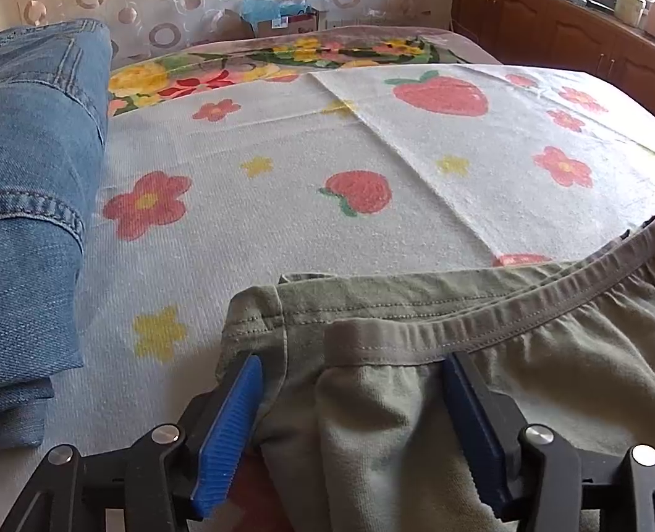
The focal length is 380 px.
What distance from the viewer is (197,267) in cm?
16.0

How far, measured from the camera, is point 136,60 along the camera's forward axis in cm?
154.9

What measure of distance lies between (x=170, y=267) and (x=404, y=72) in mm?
251

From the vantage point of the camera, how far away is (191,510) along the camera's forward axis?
0.202 ft

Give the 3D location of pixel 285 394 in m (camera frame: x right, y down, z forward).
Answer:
(-0.013, 0.040, 0.113)

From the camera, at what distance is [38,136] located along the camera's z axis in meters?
0.102

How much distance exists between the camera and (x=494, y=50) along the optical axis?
5.229ft

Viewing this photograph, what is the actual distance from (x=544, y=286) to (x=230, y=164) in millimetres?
173

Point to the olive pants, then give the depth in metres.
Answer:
[547,411], 0.109 metres

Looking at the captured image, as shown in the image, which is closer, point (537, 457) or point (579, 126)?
point (537, 457)

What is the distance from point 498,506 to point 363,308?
0.269 ft

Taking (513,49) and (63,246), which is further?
(513,49)

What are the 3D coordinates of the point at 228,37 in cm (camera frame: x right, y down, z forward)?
(-51.3, -114.1, 162.1)

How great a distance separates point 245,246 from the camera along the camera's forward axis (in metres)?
0.167

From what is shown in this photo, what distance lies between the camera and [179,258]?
164 millimetres

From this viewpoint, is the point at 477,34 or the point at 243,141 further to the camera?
the point at 477,34

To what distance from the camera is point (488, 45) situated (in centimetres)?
162.2

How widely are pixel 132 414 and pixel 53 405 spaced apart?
0.134 ft
